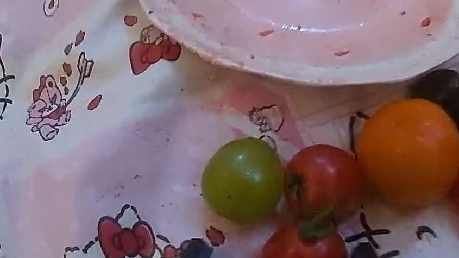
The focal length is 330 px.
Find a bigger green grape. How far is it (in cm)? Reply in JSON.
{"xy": [243, 180], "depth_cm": 11.2}
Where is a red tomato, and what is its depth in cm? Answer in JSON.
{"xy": [324, 181], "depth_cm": 11.7}
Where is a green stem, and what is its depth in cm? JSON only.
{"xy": [316, 229], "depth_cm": 10.6}
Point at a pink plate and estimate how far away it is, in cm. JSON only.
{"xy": [451, 27], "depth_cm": 14.3}
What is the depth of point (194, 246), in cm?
10.8
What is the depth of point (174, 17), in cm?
13.7
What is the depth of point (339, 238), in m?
0.11
